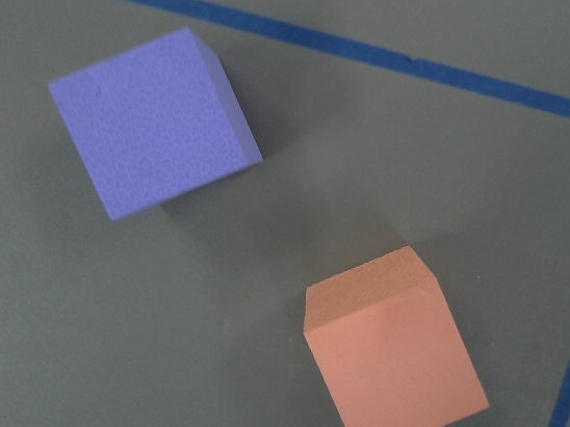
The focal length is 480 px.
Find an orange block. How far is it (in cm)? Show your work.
Pixel: (382, 335)
Endpoints: (323, 378), (454, 323)
Size in the image = √((454 - 323)² + (378 - 323)²) = 142 px
Actual size ≈ 5.9 cm
Depth = focal length × actual size / size in the image = 480 × 5.9 / 142 = 19.9 cm
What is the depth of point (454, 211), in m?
0.271
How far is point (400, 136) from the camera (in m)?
0.266
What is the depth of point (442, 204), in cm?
27.0
